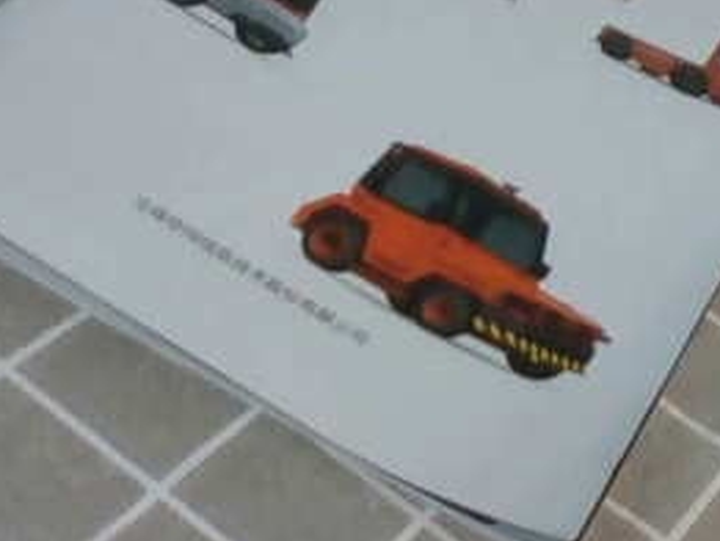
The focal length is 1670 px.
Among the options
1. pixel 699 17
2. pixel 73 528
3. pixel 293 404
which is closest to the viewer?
pixel 73 528

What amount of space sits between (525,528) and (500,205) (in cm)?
11.0

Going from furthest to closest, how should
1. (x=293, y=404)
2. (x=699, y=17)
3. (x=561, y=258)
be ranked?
(x=699, y=17) > (x=561, y=258) > (x=293, y=404)

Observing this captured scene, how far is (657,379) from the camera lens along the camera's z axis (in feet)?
1.441

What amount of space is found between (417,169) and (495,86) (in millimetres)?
49

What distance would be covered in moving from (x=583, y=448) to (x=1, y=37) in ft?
0.645

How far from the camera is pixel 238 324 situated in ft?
1.382

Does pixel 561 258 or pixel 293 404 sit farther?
pixel 561 258

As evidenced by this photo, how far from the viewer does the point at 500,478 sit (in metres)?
0.405

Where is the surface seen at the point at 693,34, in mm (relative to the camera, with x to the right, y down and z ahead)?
(109, -77, 548)

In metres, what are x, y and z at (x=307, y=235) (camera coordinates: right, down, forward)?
(-0.014, -0.009, 0.447)

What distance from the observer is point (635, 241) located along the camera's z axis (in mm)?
474

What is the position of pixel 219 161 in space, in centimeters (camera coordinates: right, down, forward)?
(-3.8, -3.0, 45.8)

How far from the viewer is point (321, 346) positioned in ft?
1.385

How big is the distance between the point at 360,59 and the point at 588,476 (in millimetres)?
155

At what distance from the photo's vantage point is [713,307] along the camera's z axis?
0.468 metres

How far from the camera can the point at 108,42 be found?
0.478 m

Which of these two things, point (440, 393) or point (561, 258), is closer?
point (440, 393)

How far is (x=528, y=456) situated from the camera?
0.411 m

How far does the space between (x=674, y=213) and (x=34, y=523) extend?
0.212 metres

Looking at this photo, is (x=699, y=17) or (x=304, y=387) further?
(x=699, y=17)

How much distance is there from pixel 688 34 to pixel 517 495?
0.680ft

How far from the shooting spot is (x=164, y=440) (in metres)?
0.394
